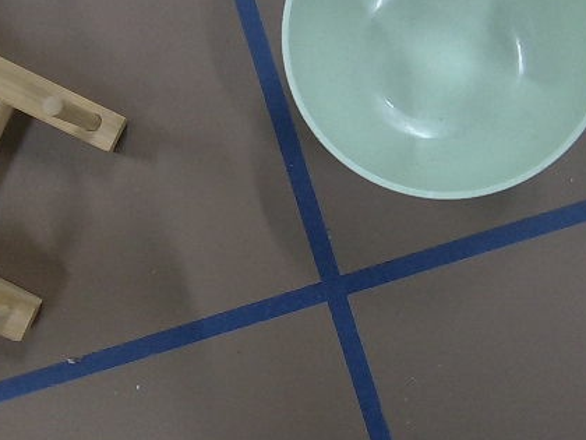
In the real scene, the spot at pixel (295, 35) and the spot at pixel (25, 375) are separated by 22cm, point to point.
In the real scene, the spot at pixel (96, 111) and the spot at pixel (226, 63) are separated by 7cm, point to point.
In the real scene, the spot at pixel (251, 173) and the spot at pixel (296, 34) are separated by 8cm, point to point.
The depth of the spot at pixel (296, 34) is 27cm.
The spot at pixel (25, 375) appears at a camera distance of 34cm.
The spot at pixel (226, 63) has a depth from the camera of 32cm.
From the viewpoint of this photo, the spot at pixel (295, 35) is 27cm away.
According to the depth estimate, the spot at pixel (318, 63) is 28cm from the camera.
